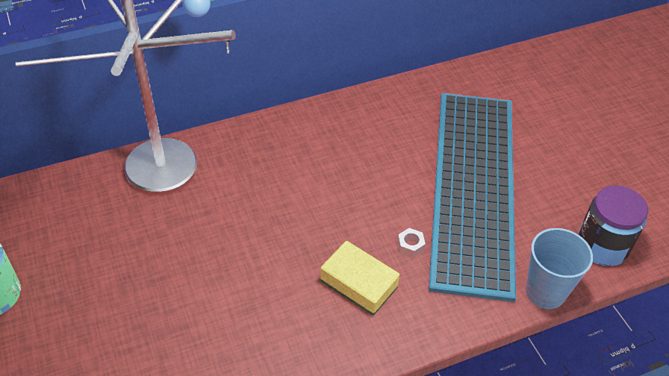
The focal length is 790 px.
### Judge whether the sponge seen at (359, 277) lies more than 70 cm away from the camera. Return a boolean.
True

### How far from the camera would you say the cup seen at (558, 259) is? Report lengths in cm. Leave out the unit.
119.1

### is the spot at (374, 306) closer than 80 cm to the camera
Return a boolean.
False

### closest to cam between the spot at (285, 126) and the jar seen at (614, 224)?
jar seen at (614, 224)

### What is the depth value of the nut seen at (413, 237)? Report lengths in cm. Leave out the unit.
125.4

